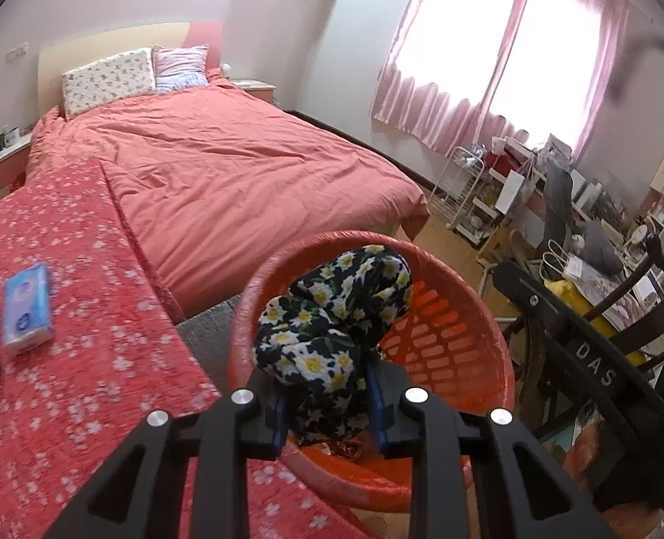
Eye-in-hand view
The surface at (163, 198) appears at a camera distance of sixty-five centimetres.
The depth of the pink cover seen at (239, 168) is eighty-six centimetres.
The camera is separated from the orange plastic basket seen at (451, 338) by thirty-two centimetres.
The depth of the surface at (220, 69) is one hundred seventy-five centimetres.
The camera depth at the surface at (252, 453) is six centimetres.
Between the pink cover seen at (239, 168) and the surface at (220, 69), the distance is one hundred sixty-nine centimetres.
From the viewpoint, the surface at (402, 44) is farther than the surface at (183, 57) by approximately thirty-seven centimetres.
